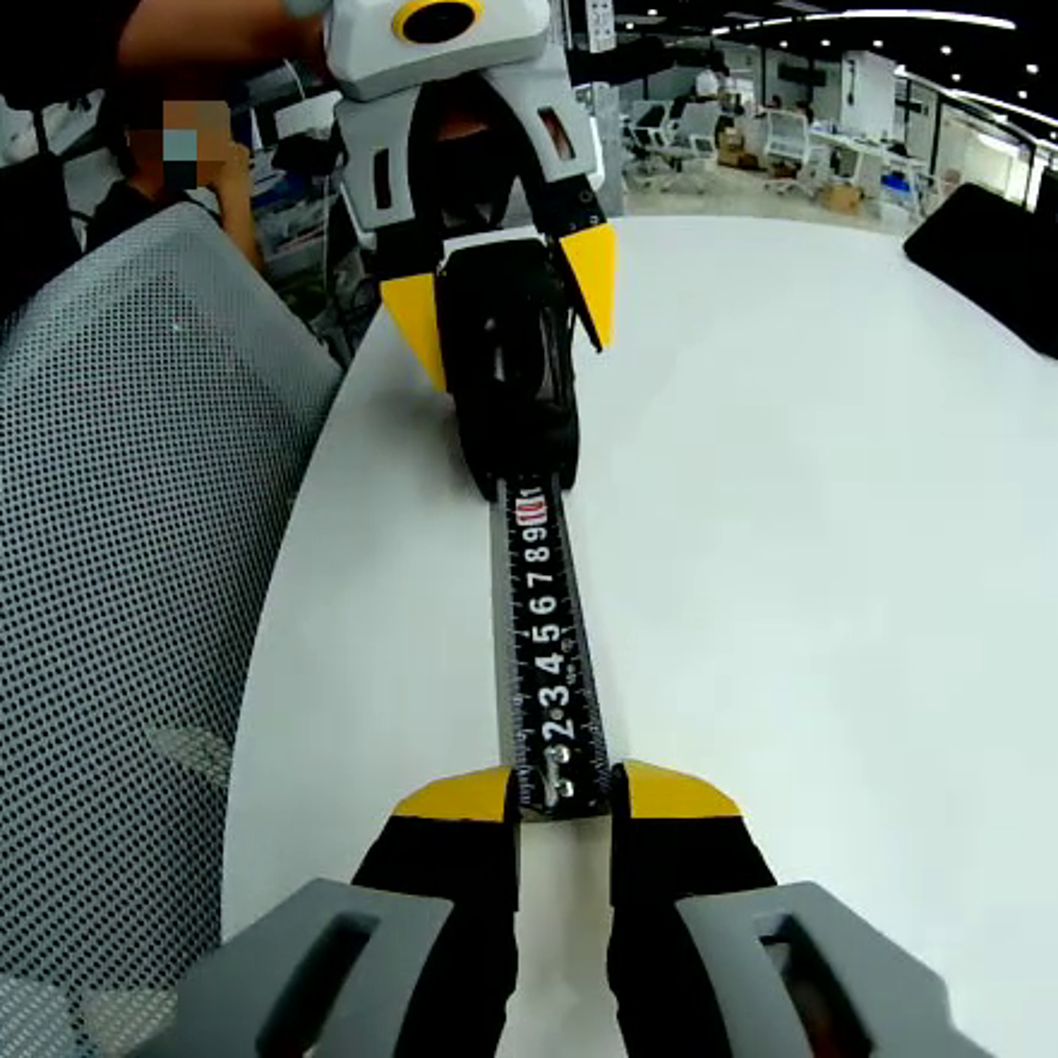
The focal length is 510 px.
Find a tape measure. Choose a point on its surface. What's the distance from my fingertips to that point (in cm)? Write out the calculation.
Where the fingertips would meet: pixel (581, 745), depth ≈ 12.5 cm
Tape measure: pixel (557, 756), depth ≈ 11.8 cm
Ahead = object depth - fingertip depth = 11.8 - 12.5 = -0.7 cm
Right of the fingertips ≈ -0.6 cm
Down from the fingertips ≈ -0.1 cm
Straight-line distance = √(ahead² + right² + down²) = √((-0.7)² + (-0.6)² + (-0.1)²) = 0.9 cm
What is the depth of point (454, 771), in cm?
12.9
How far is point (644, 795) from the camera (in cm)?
8.5
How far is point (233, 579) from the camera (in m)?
0.196
